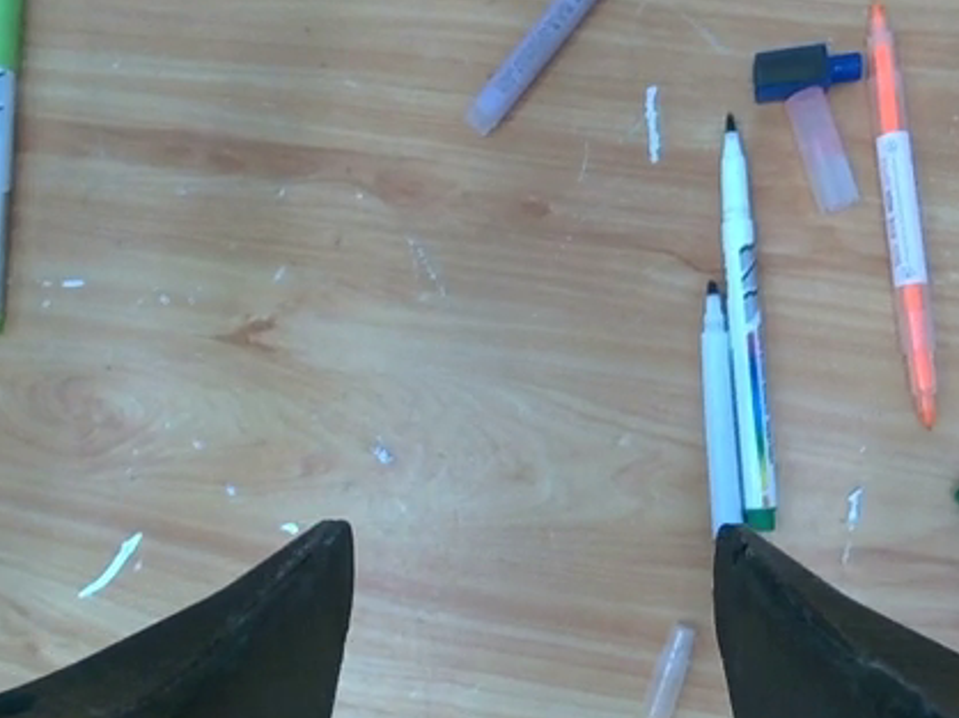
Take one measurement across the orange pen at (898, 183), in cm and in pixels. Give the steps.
Real size ≈ 13.7 cm
Edge pixels: (877, 3), (927, 426)
Size in pixels = sqrt((927 - 877)^2 + (426 - 3)^2) = 426 px
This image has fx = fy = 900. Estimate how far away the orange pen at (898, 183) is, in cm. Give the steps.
Distance from the camera = focal length * real size / size in pixels = 900 * 13.7 / 426 = 28.9 cm
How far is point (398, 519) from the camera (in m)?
0.309
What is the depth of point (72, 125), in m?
0.334
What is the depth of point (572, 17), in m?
0.296
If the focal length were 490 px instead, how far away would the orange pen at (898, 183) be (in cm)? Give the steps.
Distance from the camera = focal length * real size / size in pixels = 490 * 13.7 / 426 = 15.8 cm
